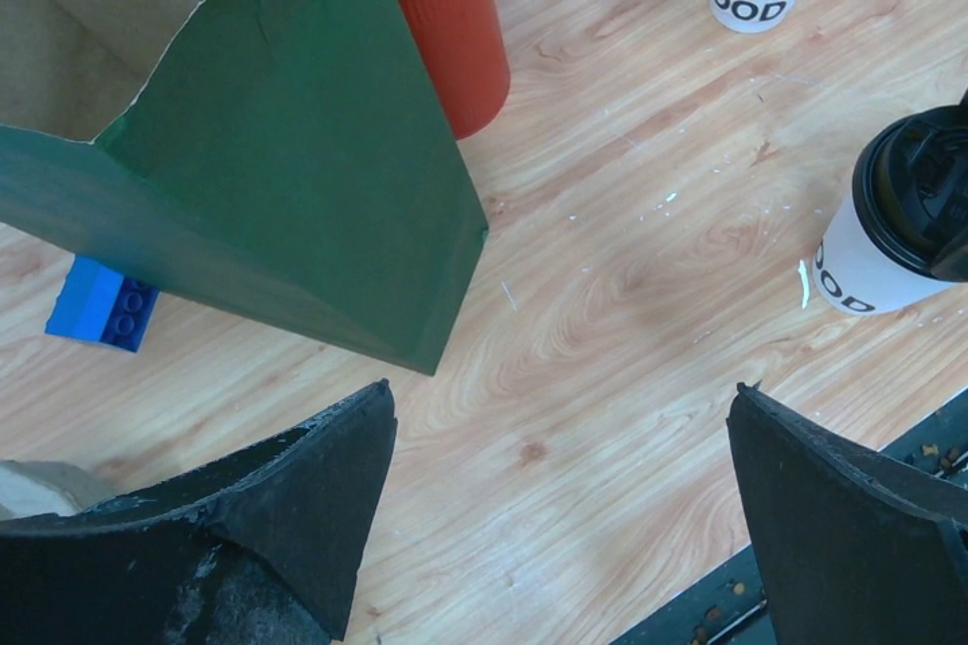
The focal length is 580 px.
Does the white paper cup at pixel <867, 285> lie left or right of the jaws? Reply in plain English. -> Right, judging by the image.
How far forward along the tool axis does the white paper cup at pixel <867, 285> sit relative to the gripper's fingertips? Answer in centimetres. Reply in plain English. -> Estimated 14.4 centimetres.
